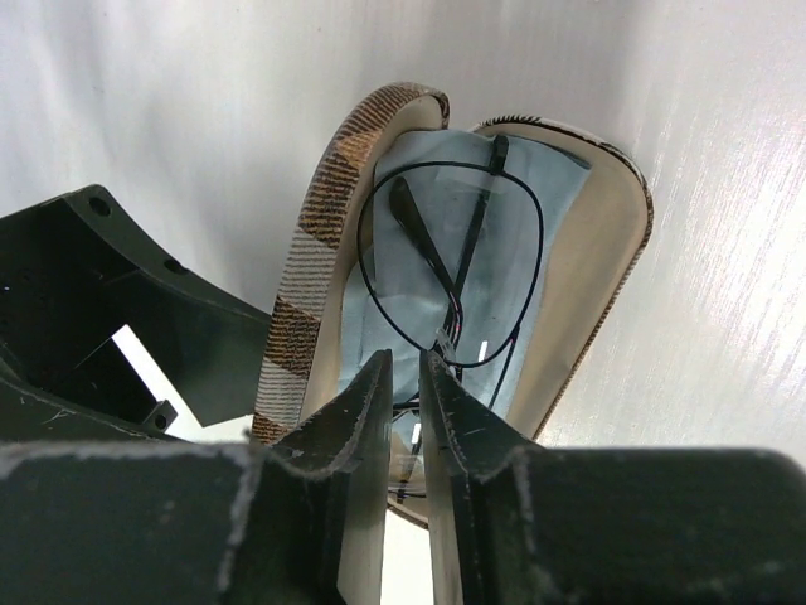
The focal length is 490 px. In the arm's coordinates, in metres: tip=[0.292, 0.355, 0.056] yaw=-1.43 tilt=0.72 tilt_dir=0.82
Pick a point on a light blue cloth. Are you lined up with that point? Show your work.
Light blue cloth: pixel (409, 290)
Going straight down, the gripper lands at: (417, 351)
Offset right in the picture ≈ -0.003 m
Offset up in the picture ≈ 0.020 m
Picture right, in the arm's axes = (cos(yaw), sin(yaw)) = (cos(-1.43), sin(-1.43)) = (0.140, -0.990)
Picture up, in the arm's axes = (-sin(yaw), cos(yaw)) = (0.990, 0.140)
Move = offset right × picture right + offset up × picture up = -0.003 × (0.140, -0.990) + 0.020 × (0.990, 0.140) = (0.019, 0.006) m
Goal = tip + move = (0.292, 0.355) + (0.019, 0.006) = (0.311, 0.361) m
Distance to move = √(0.019² + 0.006²) = 0.01992 m
Lined up (within 0.02 m)? 0.01992 < 0.02, so yes
